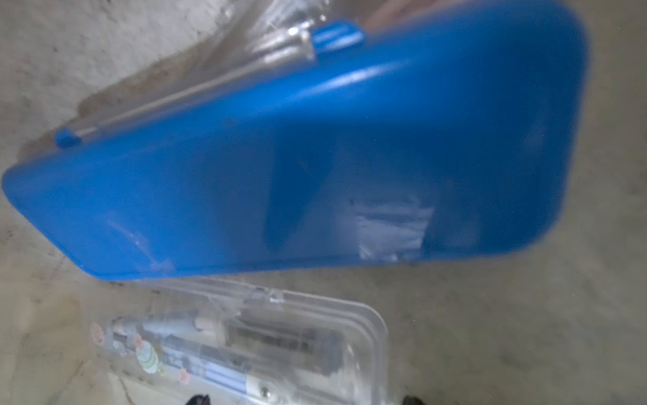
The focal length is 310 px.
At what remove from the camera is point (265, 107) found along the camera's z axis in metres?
0.072

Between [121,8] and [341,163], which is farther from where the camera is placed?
[121,8]

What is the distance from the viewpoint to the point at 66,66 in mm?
108

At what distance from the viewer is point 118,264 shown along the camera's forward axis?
0.113 metres

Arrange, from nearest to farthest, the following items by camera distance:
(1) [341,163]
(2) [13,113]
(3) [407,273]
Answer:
(1) [341,163], (3) [407,273], (2) [13,113]

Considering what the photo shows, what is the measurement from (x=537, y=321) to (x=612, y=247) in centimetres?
2.4

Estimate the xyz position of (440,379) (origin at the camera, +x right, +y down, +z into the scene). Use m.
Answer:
(0.036, 0.052, 0.095)

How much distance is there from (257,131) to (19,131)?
11.2 centimetres

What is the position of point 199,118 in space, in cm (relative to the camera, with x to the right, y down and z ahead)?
(-3.0, -1.9, 7.7)

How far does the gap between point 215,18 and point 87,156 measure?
0.172ft

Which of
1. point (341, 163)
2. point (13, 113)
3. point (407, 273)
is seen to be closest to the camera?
point (341, 163)

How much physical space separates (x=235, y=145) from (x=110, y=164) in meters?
0.042

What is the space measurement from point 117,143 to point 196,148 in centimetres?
2.5

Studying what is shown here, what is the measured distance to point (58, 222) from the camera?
109mm

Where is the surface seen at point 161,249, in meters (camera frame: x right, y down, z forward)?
(-0.055, 0.015, 0.103)

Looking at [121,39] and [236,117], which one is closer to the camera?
[236,117]

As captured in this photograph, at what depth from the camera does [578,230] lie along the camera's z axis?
0.263 feet

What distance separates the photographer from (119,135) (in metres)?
0.087

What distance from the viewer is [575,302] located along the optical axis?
82 millimetres

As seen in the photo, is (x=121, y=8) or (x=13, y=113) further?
(x=13, y=113)

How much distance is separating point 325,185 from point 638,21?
73mm

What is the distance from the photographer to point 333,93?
0.067 meters

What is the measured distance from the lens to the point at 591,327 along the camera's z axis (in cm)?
8.1
